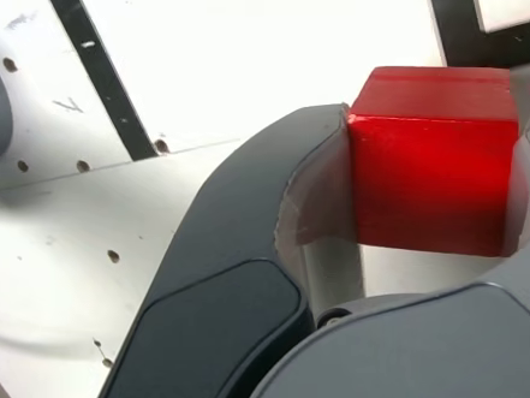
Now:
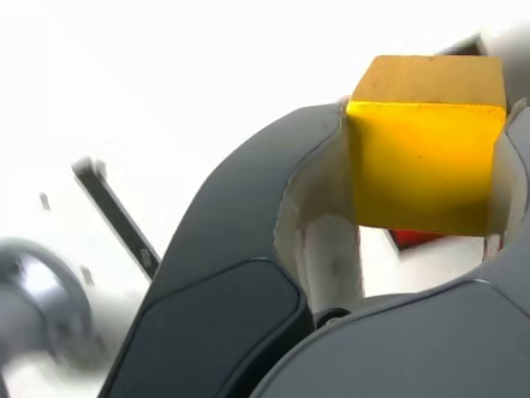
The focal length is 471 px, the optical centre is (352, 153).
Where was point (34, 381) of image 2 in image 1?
out of view
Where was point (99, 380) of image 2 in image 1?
[24, 227]
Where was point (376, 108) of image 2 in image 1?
moved
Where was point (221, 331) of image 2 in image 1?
on the gripper
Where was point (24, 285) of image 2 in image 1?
out of view
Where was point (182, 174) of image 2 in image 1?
out of view
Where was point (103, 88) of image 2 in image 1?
out of view
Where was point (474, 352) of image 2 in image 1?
on the gripper
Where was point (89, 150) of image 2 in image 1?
out of view
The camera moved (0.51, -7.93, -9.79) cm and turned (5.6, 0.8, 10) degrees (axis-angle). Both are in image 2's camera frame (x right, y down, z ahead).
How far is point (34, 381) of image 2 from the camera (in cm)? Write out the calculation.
In image 1: out of view, so can't triangulate
Depth by eye ~ 43.2 cm
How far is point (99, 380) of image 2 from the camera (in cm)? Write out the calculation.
In image 1: (24, 227)
Lens distortion: small
Without the rotation = (24, 227) rotated by (-5.6, -0.8, -10) degrees = (28, 335)
Shift in x = 28 - 99 = -71 px
Pixels from centre = 28 - 352 = -324 px
Depth = (focal length * move right - pixels from centre * move ahead) / shift = (471 * 0.51 - (-324) * (-9.79)) / (-71) = (240.21 - 3171.96) / (-71) = -2931.75 / (-71) = 41.3 cm
